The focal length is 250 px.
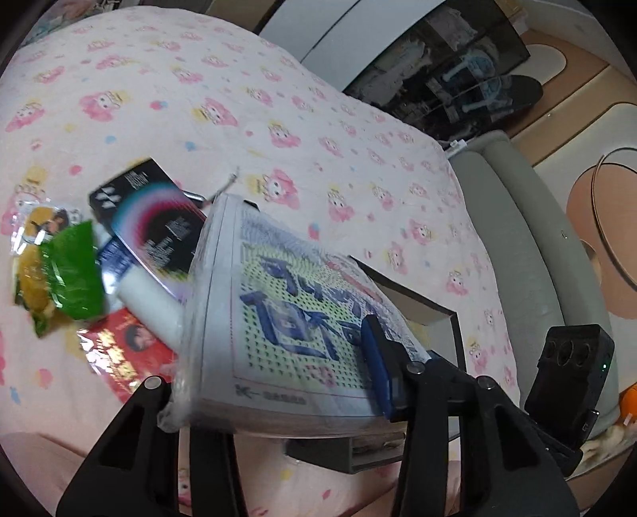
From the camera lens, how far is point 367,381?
9.0 cm

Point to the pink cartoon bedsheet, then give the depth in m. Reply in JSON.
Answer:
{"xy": [239, 100], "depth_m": 0.447}

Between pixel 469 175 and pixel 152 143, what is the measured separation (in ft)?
4.392

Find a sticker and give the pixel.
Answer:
(43, 219)

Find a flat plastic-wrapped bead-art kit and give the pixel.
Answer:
(294, 317)

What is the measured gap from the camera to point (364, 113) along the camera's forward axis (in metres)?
0.933

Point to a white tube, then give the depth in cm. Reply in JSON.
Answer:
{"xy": [151, 306], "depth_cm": 18.3}

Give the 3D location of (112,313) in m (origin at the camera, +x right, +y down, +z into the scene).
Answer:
(-0.200, 0.053, 0.172)

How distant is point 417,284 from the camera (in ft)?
1.799

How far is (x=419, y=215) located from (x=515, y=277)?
0.494 meters

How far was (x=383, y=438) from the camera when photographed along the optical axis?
0.251 meters

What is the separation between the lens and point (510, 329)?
64.3 cm

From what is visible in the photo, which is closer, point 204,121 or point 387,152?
point 204,121

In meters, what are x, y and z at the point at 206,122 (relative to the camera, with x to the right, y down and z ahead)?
(-0.196, -0.241, 0.352)

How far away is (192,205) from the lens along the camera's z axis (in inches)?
10.55

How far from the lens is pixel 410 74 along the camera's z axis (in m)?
1.349

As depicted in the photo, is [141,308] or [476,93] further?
[476,93]

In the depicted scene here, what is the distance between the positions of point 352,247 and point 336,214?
7.4 centimetres

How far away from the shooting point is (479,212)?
0.939 meters

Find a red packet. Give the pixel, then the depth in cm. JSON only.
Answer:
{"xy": [123, 353], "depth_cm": 16.4}

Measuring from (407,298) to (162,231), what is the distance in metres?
0.350

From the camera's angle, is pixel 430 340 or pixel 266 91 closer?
pixel 430 340

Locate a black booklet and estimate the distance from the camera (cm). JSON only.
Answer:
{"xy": [155, 226], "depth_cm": 22.5}
